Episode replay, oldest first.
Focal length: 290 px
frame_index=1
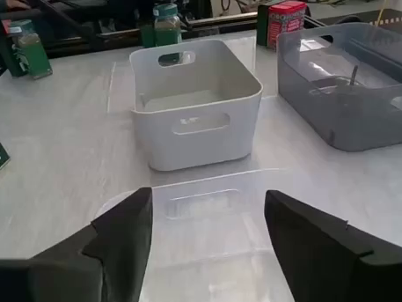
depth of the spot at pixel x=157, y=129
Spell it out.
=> Twenty-eight centimetres
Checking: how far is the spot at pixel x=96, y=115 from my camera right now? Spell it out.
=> Forty-four centimetres
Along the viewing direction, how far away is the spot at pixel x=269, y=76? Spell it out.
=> Fifty-two centimetres
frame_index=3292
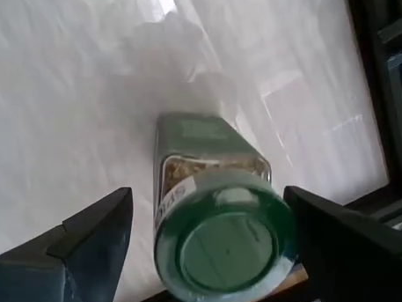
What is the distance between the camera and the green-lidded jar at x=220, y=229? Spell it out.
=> Eight centimetres
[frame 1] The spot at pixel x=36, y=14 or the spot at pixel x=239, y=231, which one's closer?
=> The spot at pixel x=239, y=231
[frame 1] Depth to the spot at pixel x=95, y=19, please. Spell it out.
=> Ninety-seven centimetres
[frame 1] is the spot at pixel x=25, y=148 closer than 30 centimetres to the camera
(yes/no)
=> No
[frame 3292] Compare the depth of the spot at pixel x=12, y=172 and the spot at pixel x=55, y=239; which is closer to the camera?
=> The spot at pixel x=55, y=239
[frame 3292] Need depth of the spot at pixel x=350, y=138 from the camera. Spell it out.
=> Twenty centimetres
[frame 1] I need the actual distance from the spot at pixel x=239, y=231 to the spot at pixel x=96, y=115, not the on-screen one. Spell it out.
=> Thirty centimetres
